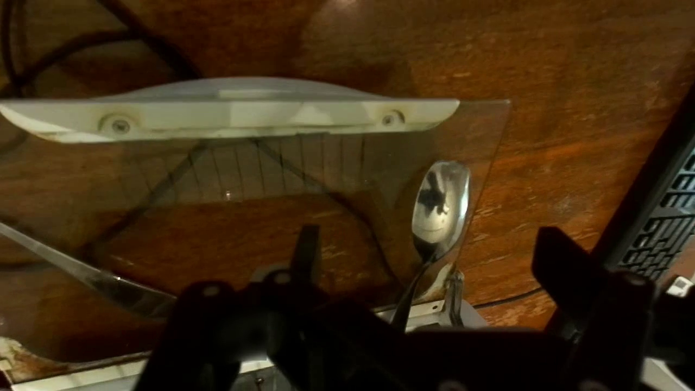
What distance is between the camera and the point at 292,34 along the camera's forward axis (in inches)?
8.05

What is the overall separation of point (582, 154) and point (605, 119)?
0.03 m

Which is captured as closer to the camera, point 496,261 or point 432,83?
point 432,83

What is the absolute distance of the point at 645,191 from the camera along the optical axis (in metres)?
0.35

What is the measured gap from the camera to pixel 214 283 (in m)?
0.11

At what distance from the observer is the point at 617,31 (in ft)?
0.88

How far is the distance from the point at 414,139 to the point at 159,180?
0.495ft

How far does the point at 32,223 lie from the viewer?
205mm

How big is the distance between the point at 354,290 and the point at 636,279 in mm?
217

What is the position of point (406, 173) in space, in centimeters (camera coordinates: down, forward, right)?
(-1.6, 26.8, 3.8)

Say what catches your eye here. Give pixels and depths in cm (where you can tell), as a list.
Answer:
- pale door handle (304, 117): 18.2 cm
- lowered glass door (304, 179)
- spoon (441, 209): 22.9 cm

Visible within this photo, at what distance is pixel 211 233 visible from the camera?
0.24 m

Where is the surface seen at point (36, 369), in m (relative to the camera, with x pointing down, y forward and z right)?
(0.095, 0.220, -0.173)

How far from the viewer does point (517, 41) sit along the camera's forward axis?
0.25 m

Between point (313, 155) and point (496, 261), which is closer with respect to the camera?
point (313, 155)

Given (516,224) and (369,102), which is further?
(516,224)

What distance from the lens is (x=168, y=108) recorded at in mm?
161

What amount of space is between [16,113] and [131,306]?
142 mm
